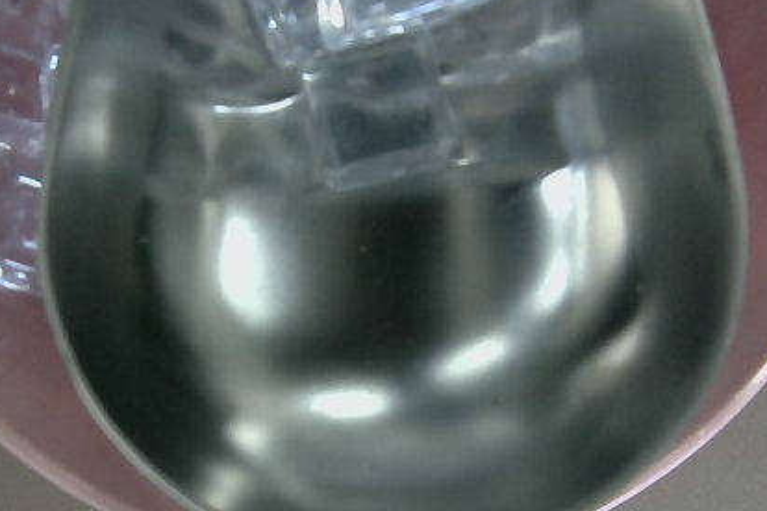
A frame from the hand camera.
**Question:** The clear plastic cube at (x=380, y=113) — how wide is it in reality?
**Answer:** Maybe 0.022 m.

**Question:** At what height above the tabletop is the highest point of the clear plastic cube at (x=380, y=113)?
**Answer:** It reaches 0.111 m.

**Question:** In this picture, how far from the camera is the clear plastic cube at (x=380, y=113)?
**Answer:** Estimated at 0.142 m.

